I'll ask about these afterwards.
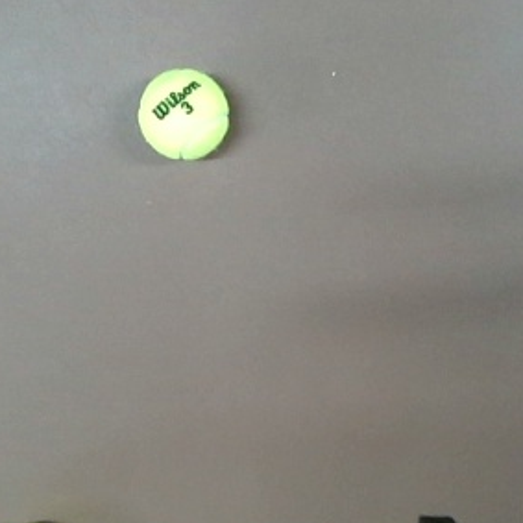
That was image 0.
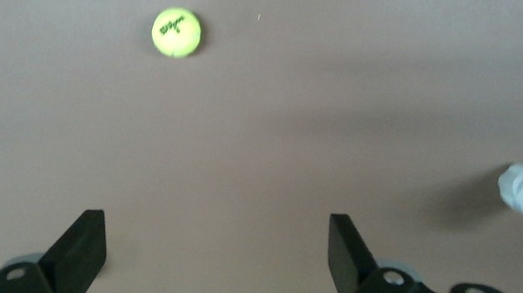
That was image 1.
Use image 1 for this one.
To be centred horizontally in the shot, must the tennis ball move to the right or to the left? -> right
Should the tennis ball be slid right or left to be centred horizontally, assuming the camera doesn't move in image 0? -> right
